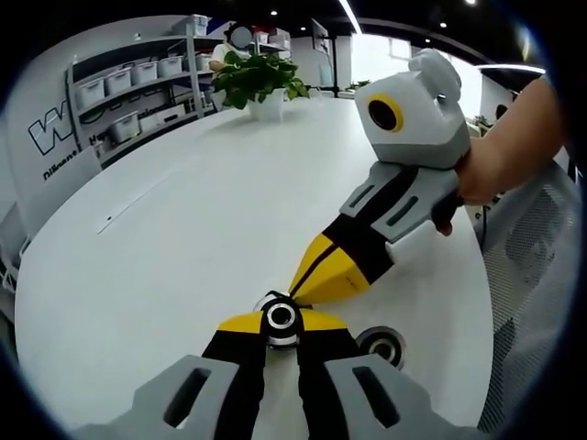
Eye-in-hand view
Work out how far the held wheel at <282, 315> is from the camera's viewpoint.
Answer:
Close to 12.5 cm.
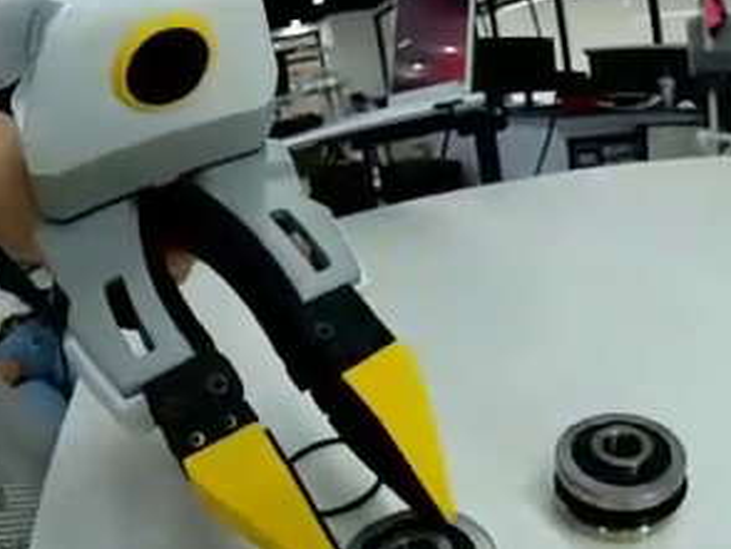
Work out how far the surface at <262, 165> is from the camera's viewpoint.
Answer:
Close to 16.6 cm.
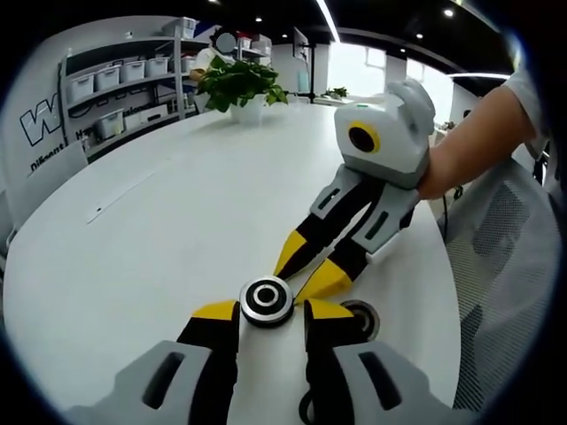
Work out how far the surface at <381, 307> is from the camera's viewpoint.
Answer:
Close to 14.1 cm.
